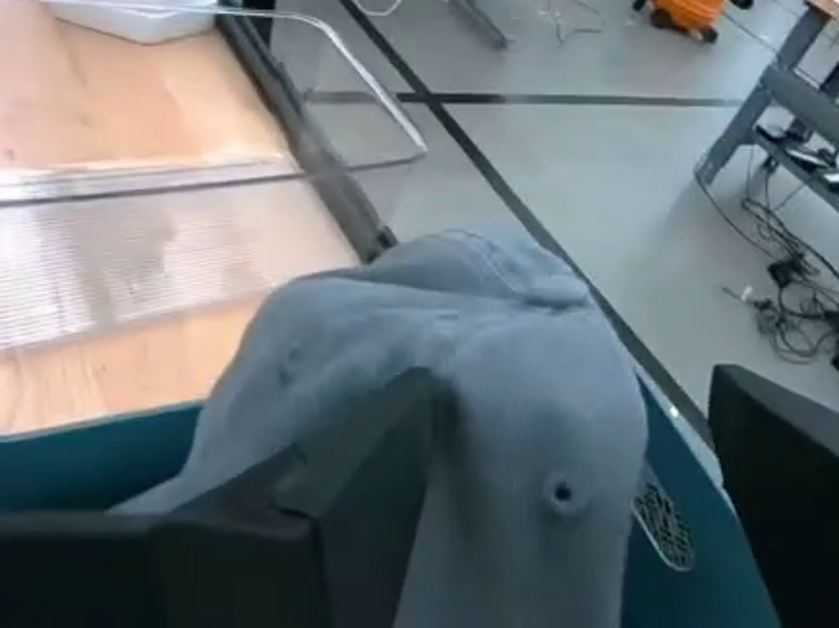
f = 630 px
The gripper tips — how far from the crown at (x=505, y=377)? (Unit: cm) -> 1.2 centimetres.
